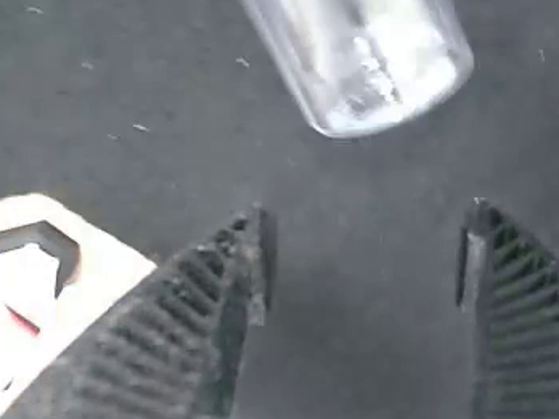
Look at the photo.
**Distance from camera: which is greater, pixel (373, 403) or pixel (503, 289)?**
It would be pixel (373, 403).

**Distance, pixel (55, 156) to pixel (341, 203)? [millimeters]**
My estimate is 82 mm.

**Any idea how far pixel (432, 390) is from pixel (503, 289)? [millimeters]**
That's roughly 152 mm.

**Estimate the distance from the camera to pixel (338, 281). [millimeters]**
I'd say 230 mm.

**I need to know: is pixel (55, 156) over 500 mm from the camera? Write 1 for yes and 0 for no.**
0

**Can you estimate how far pixel (373, 403) is from pixel (338, 281)? [millimeters]**
approx 50 mm

**What's nearer the camera in this picture, pixel (432, 390) or pixel (543, 268)?**
Pixel (543, 268), it seems.

